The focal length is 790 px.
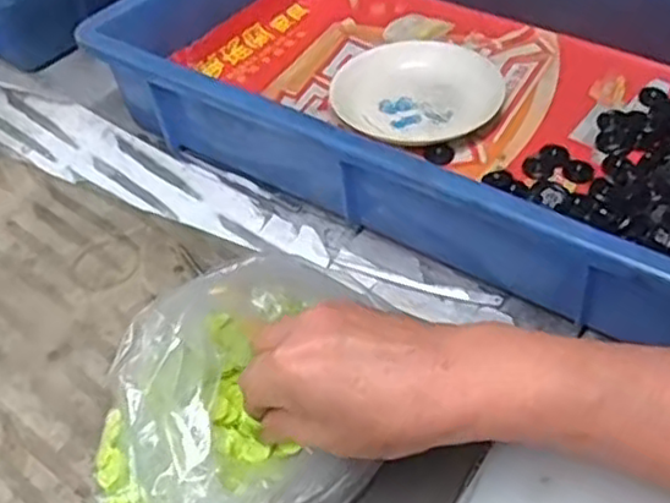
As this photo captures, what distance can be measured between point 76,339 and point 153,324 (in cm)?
13.1

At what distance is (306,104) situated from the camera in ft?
1.894

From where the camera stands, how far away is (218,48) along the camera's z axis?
614 millimetres

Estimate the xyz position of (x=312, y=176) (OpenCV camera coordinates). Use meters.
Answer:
(-0.014, -0.047, 0.504)

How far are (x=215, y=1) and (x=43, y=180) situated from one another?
0.184 meters

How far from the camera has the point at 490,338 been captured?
0.319 metres

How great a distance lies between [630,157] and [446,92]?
13.5cm

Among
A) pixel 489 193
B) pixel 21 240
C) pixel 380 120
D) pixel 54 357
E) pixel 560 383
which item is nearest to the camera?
pixel 560 383

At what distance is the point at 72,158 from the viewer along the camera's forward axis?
549mm

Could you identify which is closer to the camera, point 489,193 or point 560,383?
point 560,383

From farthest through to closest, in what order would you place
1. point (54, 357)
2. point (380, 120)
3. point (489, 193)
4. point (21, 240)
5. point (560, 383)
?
point (380, 120)
point (21, 240)
point (54, 357)
point (489, 193)
point (560, 383)

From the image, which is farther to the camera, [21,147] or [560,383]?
[21,147]

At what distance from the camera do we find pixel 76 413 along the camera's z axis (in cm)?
40.8

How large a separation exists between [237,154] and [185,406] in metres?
0.228

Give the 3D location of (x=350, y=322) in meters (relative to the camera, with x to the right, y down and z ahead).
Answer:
(0.006, 0.029, 0.329)

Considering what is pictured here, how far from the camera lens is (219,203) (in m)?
0.511

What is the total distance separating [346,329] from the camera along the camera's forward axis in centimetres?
32.5

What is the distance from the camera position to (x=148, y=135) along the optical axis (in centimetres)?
56.3

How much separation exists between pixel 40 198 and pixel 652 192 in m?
0.381

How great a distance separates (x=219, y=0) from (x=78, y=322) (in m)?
0.279

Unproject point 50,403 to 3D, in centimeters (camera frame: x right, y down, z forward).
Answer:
(-14.4, 7.7, 41.2)

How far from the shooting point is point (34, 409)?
0.410 metres
